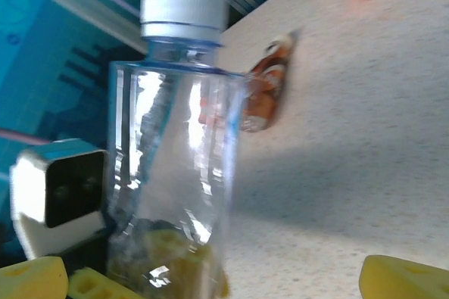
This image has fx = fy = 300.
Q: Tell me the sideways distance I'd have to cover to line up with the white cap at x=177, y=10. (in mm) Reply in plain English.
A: The left/right gap between the gripper fingers and the white cap at x=177, y=10 measures 13 millimeters left.
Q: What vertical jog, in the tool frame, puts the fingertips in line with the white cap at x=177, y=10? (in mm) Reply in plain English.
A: The up/down offset of the white cap at x=177, y=10 from the tool axis, in the gripper's own frame, is 74 millimeters up.
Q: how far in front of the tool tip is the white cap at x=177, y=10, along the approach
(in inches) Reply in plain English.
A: Along the tool axis, the white cap at x=177, y=10 sits beyond the tool tip by 2.2 inches.
